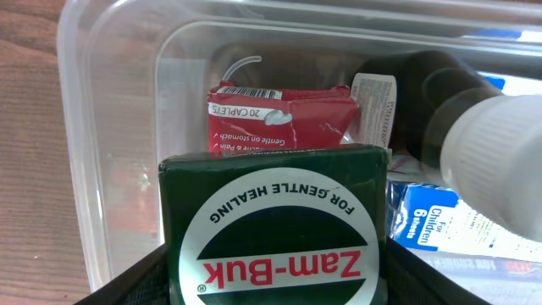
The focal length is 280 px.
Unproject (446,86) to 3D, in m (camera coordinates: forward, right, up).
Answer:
(0.083, 0.053, 0.020)

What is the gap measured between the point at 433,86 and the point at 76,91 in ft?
0.606

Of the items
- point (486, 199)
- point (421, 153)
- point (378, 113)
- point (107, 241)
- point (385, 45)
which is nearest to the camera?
point (486, 199)

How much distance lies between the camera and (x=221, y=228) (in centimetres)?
7.4

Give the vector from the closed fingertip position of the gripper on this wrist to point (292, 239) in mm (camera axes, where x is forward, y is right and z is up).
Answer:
(-20, 6, 10)

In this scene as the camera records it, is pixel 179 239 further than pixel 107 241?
No

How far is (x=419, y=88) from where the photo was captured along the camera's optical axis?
0.297 ft

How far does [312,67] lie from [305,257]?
112 mm

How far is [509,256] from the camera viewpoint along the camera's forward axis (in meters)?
0.161

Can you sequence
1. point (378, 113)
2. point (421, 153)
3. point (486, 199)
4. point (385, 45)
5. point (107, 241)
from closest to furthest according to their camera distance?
point (486, 199)
point (421, 153)
point (378, 113)
point (385, 45)
point (107, 241)

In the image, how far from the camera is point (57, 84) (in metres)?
0.161

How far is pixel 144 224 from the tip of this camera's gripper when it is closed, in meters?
0.132

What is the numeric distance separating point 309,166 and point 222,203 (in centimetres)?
2.5

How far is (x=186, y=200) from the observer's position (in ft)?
0.239

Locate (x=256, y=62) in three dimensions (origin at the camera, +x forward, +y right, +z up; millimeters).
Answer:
(155, -9, 51)

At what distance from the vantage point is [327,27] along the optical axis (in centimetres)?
14.8

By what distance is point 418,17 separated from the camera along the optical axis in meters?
0.145

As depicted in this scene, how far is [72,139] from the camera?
17.2cm

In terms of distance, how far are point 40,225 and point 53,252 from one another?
0.077 ft

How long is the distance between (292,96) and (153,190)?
115mm

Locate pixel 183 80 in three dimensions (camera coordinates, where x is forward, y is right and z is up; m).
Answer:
(0.159, -0.052, 0.042)

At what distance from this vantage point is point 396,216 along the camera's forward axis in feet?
0.498

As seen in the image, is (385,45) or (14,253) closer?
(385,45)

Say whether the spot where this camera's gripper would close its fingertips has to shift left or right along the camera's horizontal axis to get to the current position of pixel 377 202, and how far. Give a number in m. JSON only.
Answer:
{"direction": "right", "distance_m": 0.030}

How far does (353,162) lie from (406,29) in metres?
0.112

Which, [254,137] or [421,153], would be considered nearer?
[421,153]

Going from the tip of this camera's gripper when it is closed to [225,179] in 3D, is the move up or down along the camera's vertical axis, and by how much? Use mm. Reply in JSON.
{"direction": "up", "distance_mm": 27}
